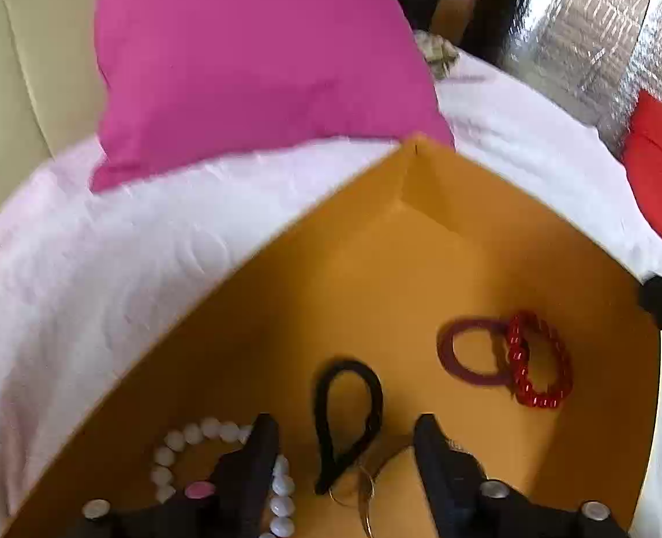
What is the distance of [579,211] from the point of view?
1.268 feet

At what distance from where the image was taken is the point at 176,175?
0.869ft

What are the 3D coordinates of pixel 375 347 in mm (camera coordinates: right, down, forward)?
(23, 40, 177)

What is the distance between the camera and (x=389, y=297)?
0.659 feet

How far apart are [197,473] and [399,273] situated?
6.21 inches

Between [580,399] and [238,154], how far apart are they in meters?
0.32

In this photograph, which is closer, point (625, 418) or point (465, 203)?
point (625, 418)

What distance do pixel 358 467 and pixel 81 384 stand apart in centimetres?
14.8

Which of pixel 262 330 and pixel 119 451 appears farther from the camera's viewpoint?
pixel 262 330

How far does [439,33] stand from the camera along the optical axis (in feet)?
2.19

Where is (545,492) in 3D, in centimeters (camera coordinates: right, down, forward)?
(11.1, 10.9, 12.9)

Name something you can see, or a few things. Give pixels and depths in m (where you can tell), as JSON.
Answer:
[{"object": "open orange cardboard box", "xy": [488, 236], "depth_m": 0.228}, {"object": "red bracelet", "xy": [540, 361]}, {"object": "black looped hair tie", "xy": [348, 418]}]

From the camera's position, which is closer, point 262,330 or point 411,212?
point 262,330

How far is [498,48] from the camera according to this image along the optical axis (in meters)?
0.76

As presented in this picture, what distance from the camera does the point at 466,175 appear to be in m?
0.21

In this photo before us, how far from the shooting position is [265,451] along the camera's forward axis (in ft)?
0.29

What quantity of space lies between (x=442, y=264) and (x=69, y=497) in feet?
0.79

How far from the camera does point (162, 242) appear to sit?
21.3cm
